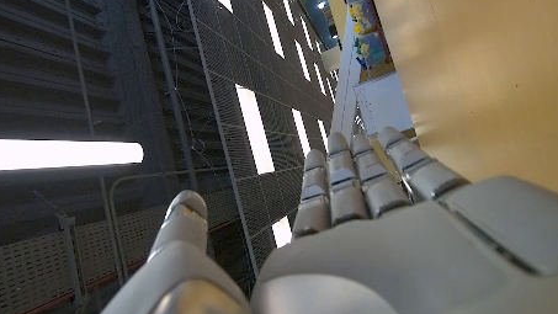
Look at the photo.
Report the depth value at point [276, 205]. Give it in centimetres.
436.6cm.
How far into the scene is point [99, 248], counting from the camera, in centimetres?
183.3cm.
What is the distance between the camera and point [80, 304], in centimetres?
161.6cm.
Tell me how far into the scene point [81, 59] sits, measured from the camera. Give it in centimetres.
331.0cm.
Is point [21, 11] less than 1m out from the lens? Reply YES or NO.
NO.
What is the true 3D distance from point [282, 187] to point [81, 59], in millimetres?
3309mm.
